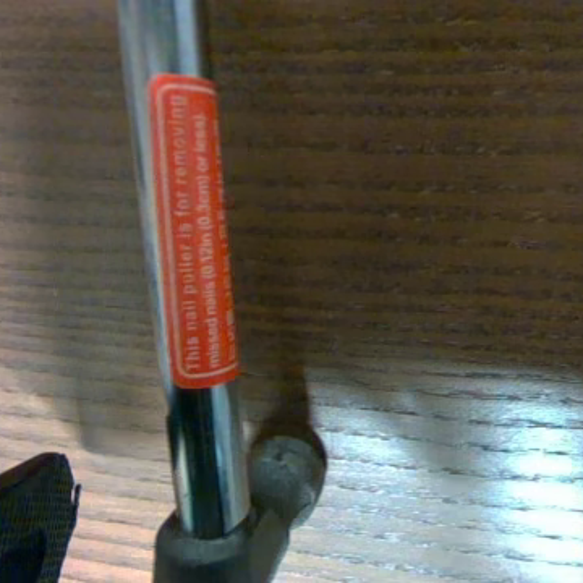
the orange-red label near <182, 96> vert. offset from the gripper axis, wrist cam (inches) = up 3
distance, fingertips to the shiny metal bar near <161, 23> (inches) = 3
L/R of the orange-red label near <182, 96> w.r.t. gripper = left
